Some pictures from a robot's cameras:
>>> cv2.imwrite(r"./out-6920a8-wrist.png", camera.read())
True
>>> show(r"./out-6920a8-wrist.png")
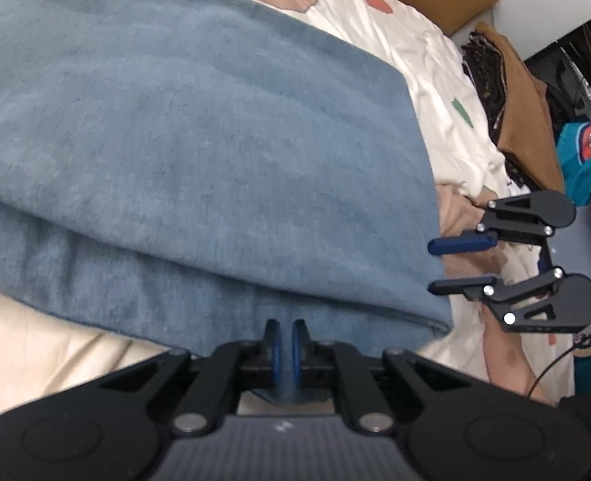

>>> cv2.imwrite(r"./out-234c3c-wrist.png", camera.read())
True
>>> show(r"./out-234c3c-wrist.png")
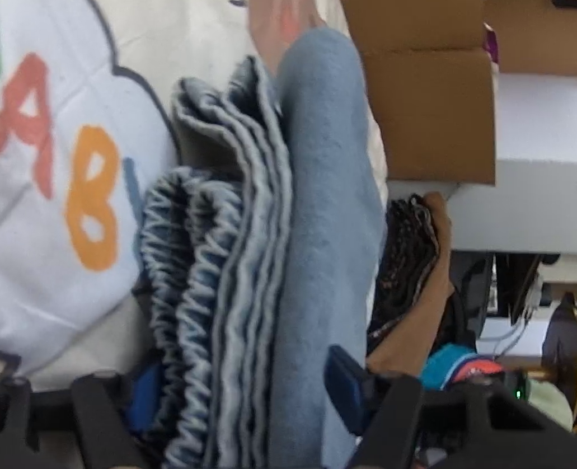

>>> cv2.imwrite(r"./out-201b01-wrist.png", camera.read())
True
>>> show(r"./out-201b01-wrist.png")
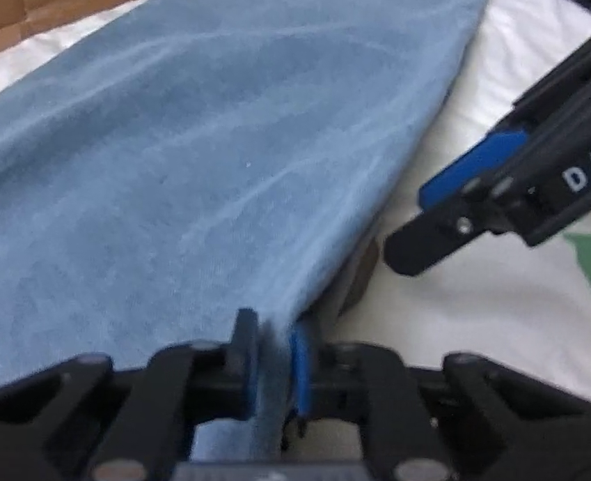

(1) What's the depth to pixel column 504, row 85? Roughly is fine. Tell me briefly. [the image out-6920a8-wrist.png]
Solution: That's 416 mm.
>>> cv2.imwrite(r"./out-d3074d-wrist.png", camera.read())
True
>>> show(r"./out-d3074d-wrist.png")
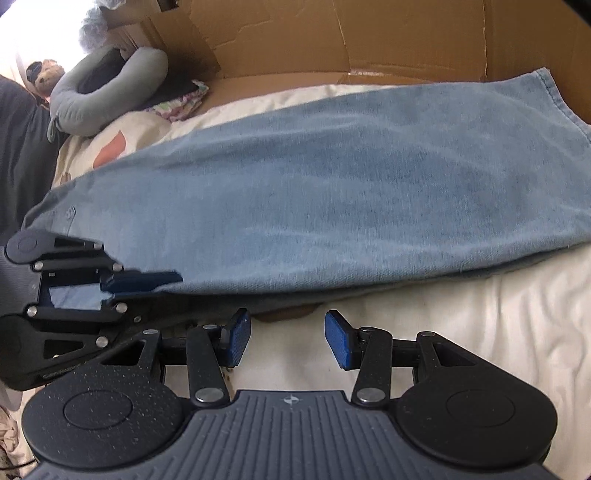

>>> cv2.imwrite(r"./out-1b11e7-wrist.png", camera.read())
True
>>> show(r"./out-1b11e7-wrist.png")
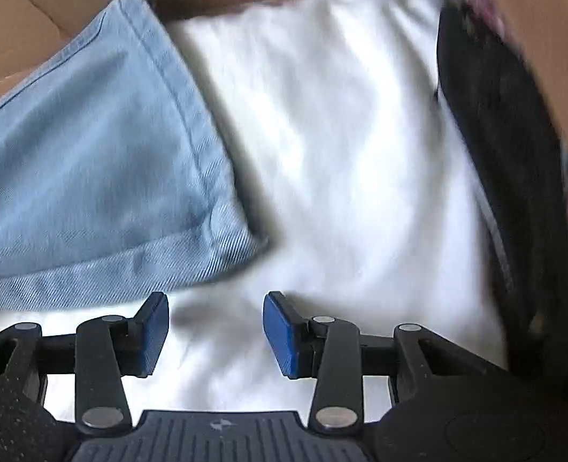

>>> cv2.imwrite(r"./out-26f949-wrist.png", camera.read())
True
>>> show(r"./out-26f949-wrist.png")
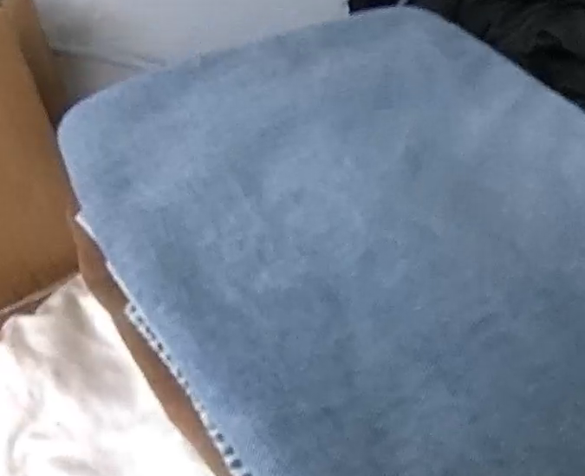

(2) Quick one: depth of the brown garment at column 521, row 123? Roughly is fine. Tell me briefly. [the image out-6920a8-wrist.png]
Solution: Around 408 mm.
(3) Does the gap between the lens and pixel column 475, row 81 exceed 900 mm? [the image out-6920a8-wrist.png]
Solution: No
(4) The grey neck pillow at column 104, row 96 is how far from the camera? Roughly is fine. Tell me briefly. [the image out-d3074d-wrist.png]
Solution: About 387 mm.
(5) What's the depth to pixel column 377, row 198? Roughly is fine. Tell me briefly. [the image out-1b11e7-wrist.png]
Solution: Pixel column 377, row 198 sits about 188 mm away.
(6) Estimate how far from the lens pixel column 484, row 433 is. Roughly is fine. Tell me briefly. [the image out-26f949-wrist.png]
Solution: It's roughly 182 mm from the lens.
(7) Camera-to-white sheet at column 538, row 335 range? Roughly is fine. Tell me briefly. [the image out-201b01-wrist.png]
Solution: The depth is 212 mm.
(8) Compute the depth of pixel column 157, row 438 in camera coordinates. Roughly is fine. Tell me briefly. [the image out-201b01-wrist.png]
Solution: 71 mm, roughly.
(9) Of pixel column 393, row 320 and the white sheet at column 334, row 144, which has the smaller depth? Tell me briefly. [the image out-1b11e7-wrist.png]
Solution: Pixel column 393, row 320, I think.
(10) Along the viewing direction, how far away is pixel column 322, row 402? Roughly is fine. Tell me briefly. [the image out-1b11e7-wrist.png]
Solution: 69 mm, roughly.
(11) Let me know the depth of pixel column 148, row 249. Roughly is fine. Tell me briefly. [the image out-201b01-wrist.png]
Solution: 221 mm, roughly.
